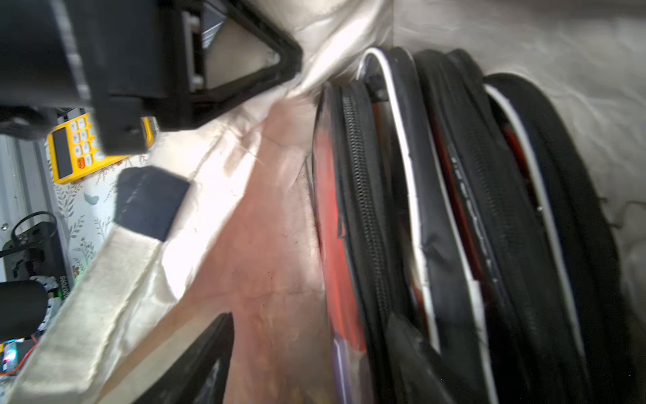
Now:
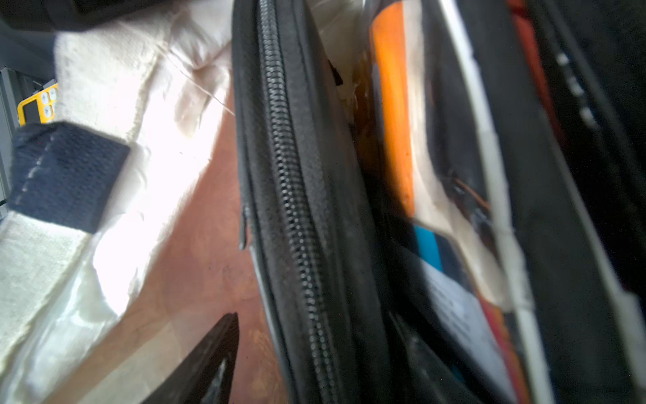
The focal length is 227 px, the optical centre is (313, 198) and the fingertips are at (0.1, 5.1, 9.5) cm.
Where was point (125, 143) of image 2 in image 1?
[187, 180]
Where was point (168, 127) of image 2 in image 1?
[218, 171]
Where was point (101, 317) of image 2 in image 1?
[167, 299]
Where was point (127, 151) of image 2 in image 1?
[188, 186]
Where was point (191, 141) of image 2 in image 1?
[230, 180]
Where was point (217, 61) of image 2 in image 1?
[254, 129]
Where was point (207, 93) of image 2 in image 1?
[244, 149]
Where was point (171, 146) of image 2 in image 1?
[217, 184]
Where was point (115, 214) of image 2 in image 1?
[177, 229]
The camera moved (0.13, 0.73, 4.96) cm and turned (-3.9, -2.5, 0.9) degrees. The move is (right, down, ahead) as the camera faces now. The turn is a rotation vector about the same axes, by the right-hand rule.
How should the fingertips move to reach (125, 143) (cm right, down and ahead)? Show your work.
In image 1: (187, 180)
Lens distortion: small
Corrected for the turn = (187, 180) rotated by (3.9, 2.5, -0.9) degrees = (198, 167)
Shift in x = 198 − 125 = 73 px
Pixels from centre = 198 − 313 = -115 px
Depth = (focal length × move right − pixels from centre × move ahead) ÷ shift = (227 × 0.13 − (-115) × 4.96) ÷ 73 = (29.51 − (-570.4)) ÷ 73 = 599.91 ÷ 73 = 8.2 cm
Right of the camera = (x − centre x) × depth ÷ focal length = (125 − 313) × 8.2 ÷ 227 = -6.8 cm
Down from the camera = (y − centre y) × depth ÷ focal length = (143 − 198) × 8.2 ÷ 227 = -2.0 cm
Offset = (right, down, depth) − fingertips = (-6.8, -2.0, 8.2) − (0.1, 5.1, 9.5) = (-6.9, -7.1, -1.3) cm
If I closed now, would that point be between the fingertips? no
